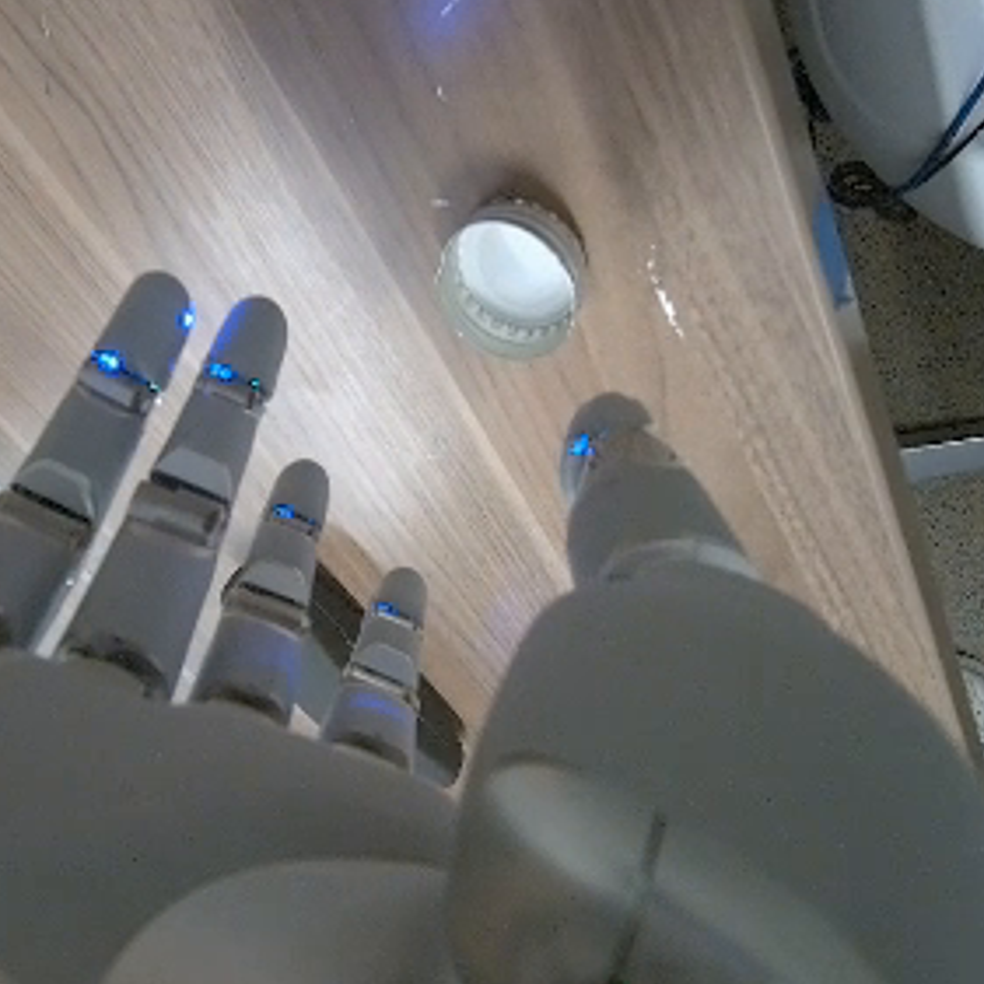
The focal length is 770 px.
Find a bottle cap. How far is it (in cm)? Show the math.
Position in the image: (513, 267)
Edges: (439, 278), (579, 278)
Size in the image = 579 − 439 = 140 px
True size ≈ 3.7 cm
Depth = focal length × true size ÷ size in the image = 770 × 3.7 ÷ 140 = 20.4 cm
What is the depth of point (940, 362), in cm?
104.1
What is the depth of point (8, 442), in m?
0.437
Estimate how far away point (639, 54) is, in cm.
16.3
